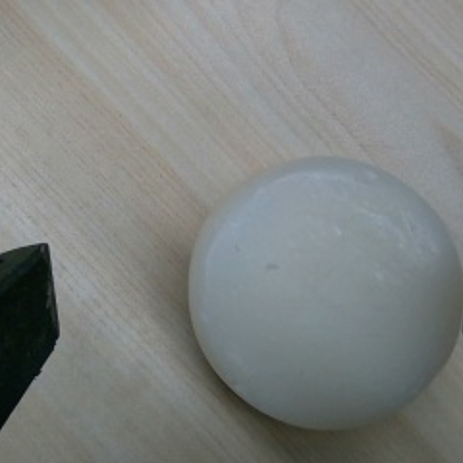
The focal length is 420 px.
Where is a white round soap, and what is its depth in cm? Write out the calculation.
Pixel: (328, 280)
Edges: (232, 198), (421, 388)
Size in the image = sqrt((421 - 232)^2 + (388 - 198)^2) = 268 px
True size ≈ 6.3 cm
Distance from the camera = focal length * true size / size in the image = 420 * 6.3 / 268 = 9.9 cm
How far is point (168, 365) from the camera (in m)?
0.133
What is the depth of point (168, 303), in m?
0.133
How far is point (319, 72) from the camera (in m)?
0.133
